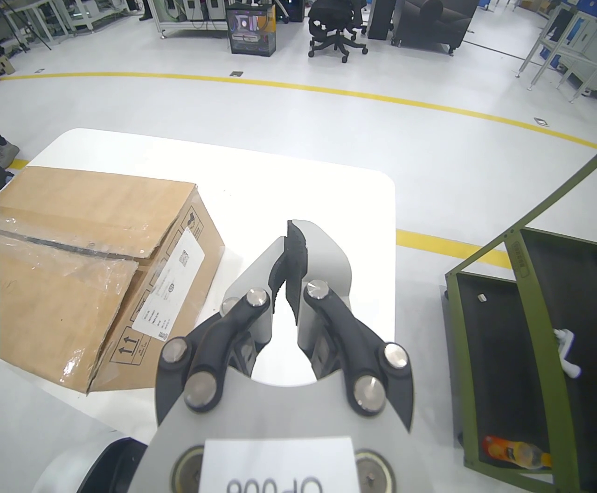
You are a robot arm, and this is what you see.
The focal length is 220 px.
Can you tell if pixel <469, 43> is closer to the camera than pixel <482, 215>?
Options: No | Yes
No
which is deeper pixel <175, 145> or pixel <283, 84>
Options: pixel <283, 84> | pixel <175, 145>
pixel <283, 84>
In terms of depth, which comes first from the camera: pixel <527, 196> or pixel <202, 316>?
Options: pixel <527, 196> | pixel <202, 316>
pixel <202, 316>
Report the depth value at pixel <227, 130>.
Options: 1.66 metres | 3.59 metres
1.66 metres
Pixel <175, 145> to pixel <527, 196>, how far?
Options: 1.98 metres | 0.93 metres | 4.21 metres | 0.44 metres
1.98 metres
How far is pixel <469, 43> from pixel <482, 215>?
Options: 0.41 metres | 3.37 metres | 0.82 metres | 1.67 metres
3.37 metres
